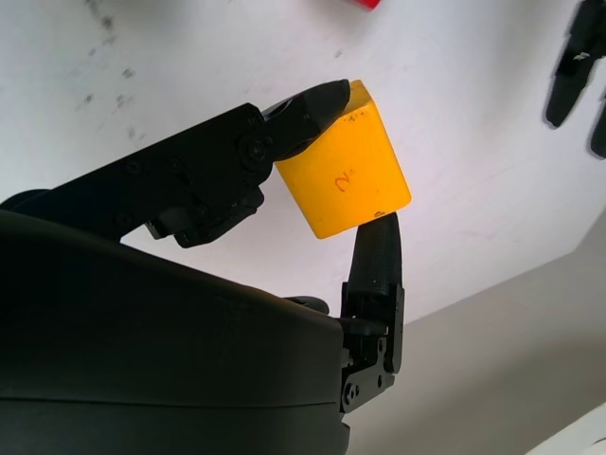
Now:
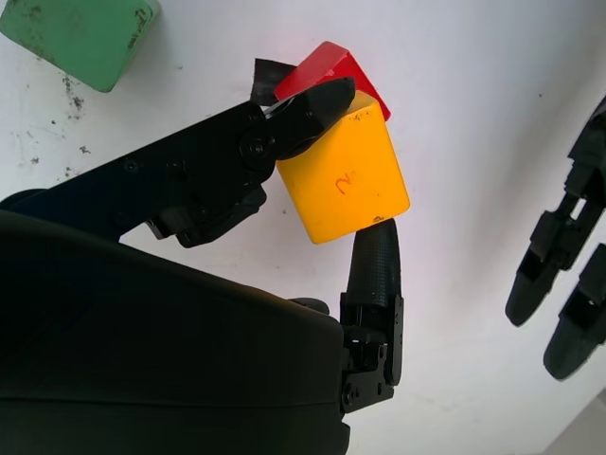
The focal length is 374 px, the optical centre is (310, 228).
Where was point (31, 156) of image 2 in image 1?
[84, 95]
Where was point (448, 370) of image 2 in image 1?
[487, 201]
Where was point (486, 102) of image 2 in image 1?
out of view
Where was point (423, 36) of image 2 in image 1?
out of view
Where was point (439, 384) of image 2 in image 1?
[481, 216]
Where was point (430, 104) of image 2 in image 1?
out of view
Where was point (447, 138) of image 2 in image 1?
out of view
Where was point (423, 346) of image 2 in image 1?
[463, 184]
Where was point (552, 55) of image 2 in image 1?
out of view
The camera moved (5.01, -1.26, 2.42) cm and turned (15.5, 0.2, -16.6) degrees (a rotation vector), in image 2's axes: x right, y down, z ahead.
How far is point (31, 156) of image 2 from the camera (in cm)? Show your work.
Match in image 1: (84, 95)
Lens distortion: small
With the camera's turn undone = (84, 95) rotated by (-15.5, -0.2, 16.6) degrees = (129, 146)
Disparity in x = 129 - 31 = 98 px
Pixels from centre = 129 - 310 = -181 px
Depth = (focal length * move right - pixels from centre * move ahead) / disparity = (374 * 5.01 - (-181) * 2.42) / 98 = (1873.74 - (-438.02)) / 98 = 2311.76 / 98 = 23.6 cm
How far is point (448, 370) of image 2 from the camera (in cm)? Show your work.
Match in image 1: (487, 201)
Lens distortion: small
With the camera's turn undone = (487, 201) rotated by (-15.5, -0.2, 16.6) degrees = (477, 356)
Disparity in x = 477 - 448 = 29 px
Pixels from centre = 477 - 310 = 167 px
Depth = (focal length * move right - pixels from centre * move ahead) / disparity = (374 * 5.01 - 167 * 2.42) / 29 = (1873.74 - 404.14) / 29 = 1469.6 / 29 = 50.7 cm
